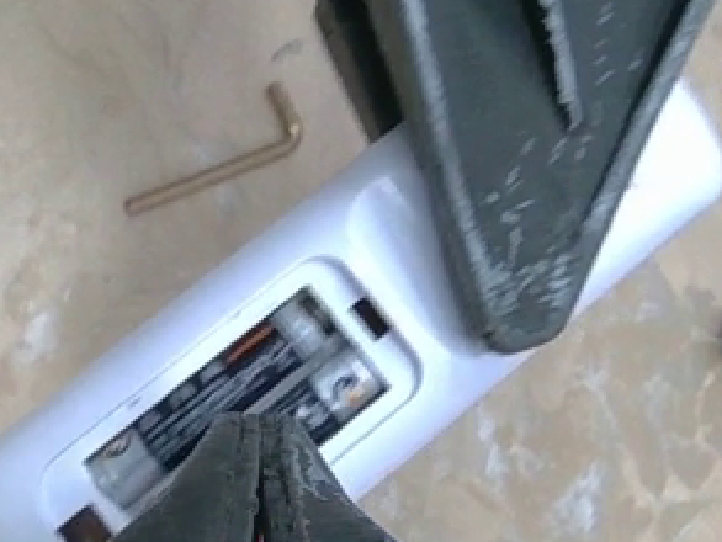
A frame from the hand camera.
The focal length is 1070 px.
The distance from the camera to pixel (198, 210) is 12.3 inches.
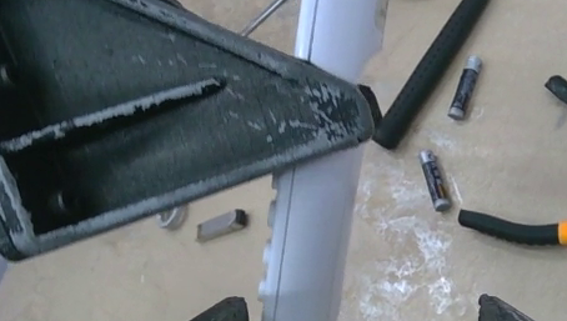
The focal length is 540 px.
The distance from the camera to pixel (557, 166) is 11.4 inches.
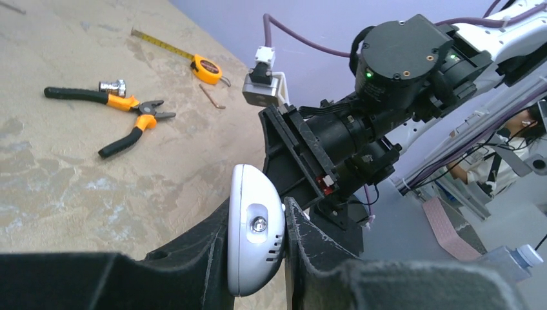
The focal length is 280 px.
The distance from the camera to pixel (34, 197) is 8.9 inches.
